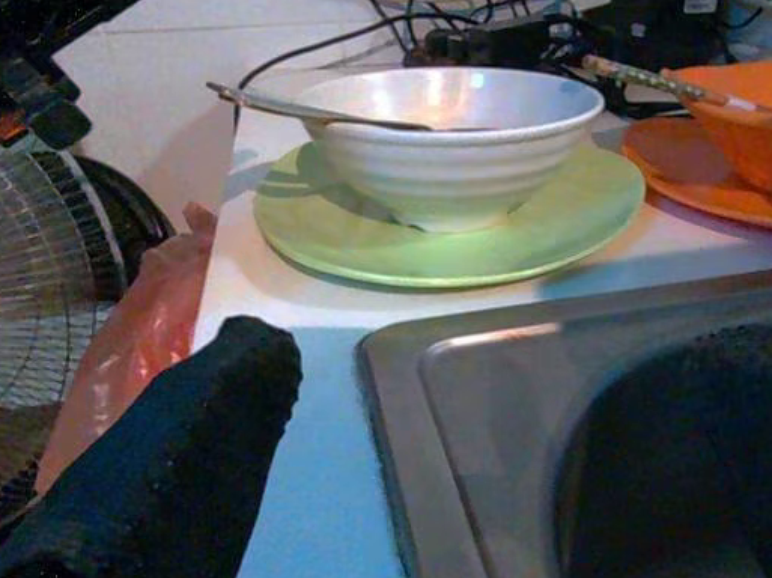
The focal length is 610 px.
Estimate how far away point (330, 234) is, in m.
0.31
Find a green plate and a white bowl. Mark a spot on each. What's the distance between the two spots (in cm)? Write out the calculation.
Green plate: at (313, 219), depth ≈ 32.6 cm
White bowl: at (447, 181), depth ≈ 27.3 cm
Offset in the image plane ≈ 7.4 cm
Depth offset = 32.6 - 27.3 = 5.3 cm
Straight-line distance = sqrt(offset in the image plane^2 + depth offset^2) = sqrt(7.4^2 + 5.3^2) = 9.1 cm
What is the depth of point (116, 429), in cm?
6.7
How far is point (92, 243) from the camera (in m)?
0.68
